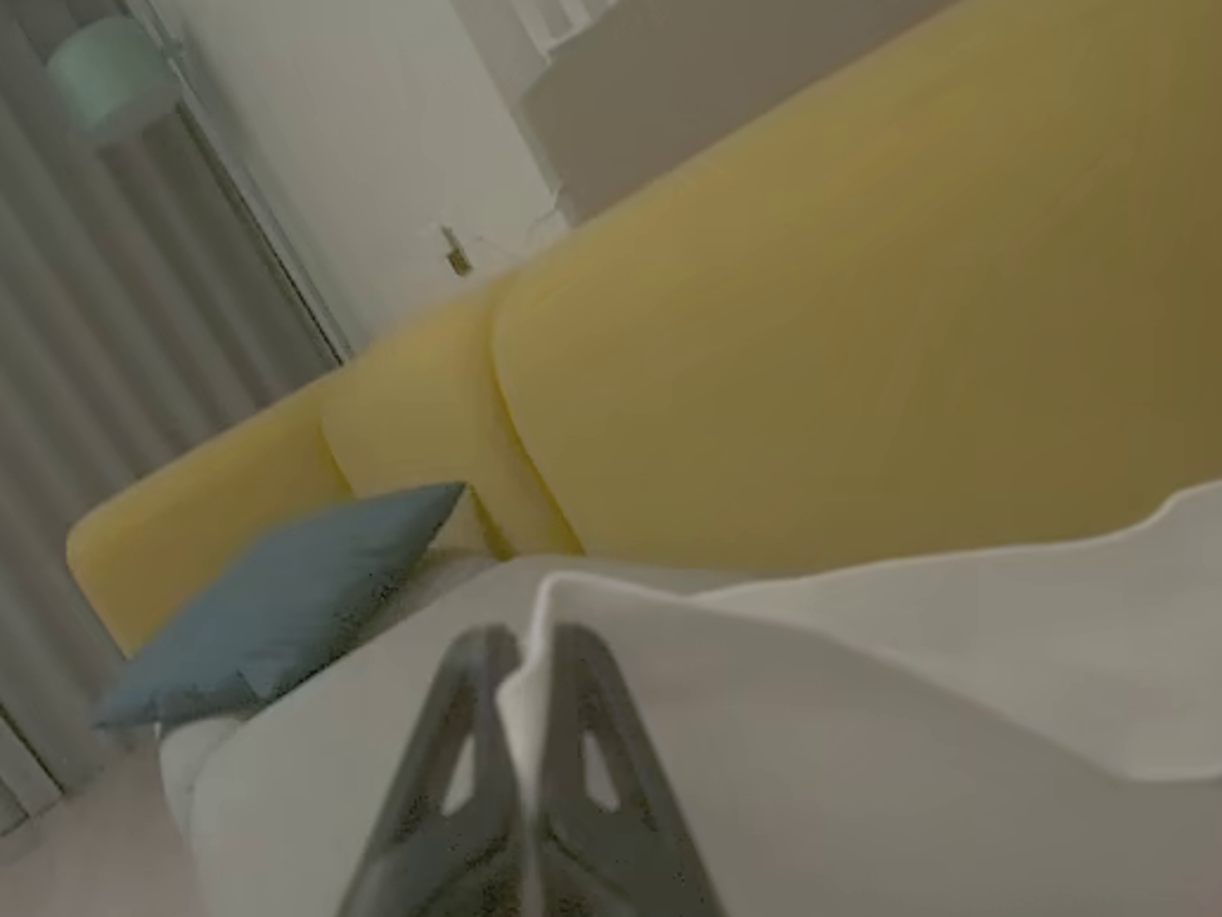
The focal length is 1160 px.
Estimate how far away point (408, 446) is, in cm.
196.1
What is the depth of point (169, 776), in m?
1.571
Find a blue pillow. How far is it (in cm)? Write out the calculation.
Location: (273, 621)
Endpoints: (162, 723), (416, 488)
Size in pixels = sqrt((416 - 162)^2 + (723 - 488)^2) = 346 px
Real size ≈ 49.0 cm
Distance = focal length * real size / size in pixels = 1160 * 49.0 / 346 = 164.3 cm
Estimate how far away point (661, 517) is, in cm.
124.3
